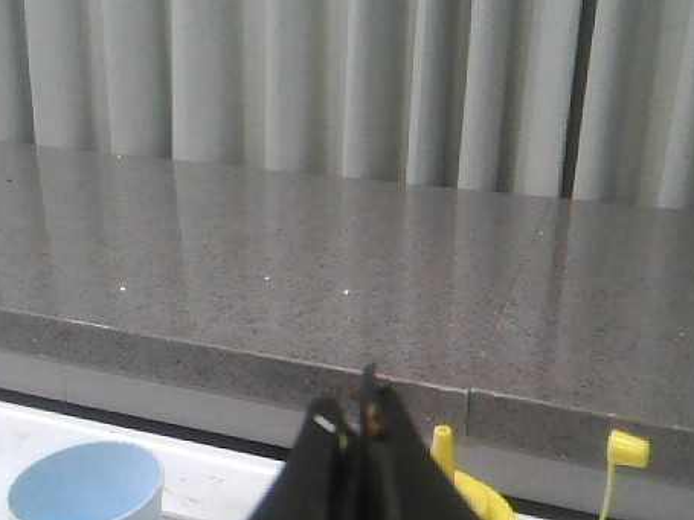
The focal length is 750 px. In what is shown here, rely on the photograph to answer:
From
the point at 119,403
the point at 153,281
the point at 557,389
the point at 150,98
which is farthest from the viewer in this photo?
the point at 150,98

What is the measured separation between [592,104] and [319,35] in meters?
0.427

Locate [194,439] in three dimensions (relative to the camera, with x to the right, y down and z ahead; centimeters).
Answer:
(-12.9, 15.2, 64.0)

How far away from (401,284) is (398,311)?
0.067 meters

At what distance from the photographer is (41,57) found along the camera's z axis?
51.48 inches

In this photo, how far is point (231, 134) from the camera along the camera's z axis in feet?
4.201

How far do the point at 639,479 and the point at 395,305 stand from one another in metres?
0.248

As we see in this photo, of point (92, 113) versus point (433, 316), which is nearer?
point (433, 316)

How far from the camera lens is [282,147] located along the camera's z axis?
1224mm

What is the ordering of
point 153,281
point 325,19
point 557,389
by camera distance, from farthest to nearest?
1. point 325,19
2. point 153,281
3. point 557,389

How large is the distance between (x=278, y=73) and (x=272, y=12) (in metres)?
0.092

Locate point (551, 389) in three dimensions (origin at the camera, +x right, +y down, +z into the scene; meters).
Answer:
(0.146, 0.093, 0.542)

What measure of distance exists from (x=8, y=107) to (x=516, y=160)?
36.57 inches

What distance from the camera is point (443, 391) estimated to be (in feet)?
1.780

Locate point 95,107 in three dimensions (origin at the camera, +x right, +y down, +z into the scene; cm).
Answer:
(-45.3, -27.5, 135.1)

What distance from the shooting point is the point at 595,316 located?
67.2 cm

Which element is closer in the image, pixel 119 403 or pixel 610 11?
pixel 119 403

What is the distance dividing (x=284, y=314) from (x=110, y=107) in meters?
0.790

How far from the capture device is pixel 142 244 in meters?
0.836

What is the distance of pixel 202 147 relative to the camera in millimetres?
1277

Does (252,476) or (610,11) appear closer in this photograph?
(252,476)

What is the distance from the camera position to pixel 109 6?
48.32 inches

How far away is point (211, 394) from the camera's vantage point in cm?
62.5
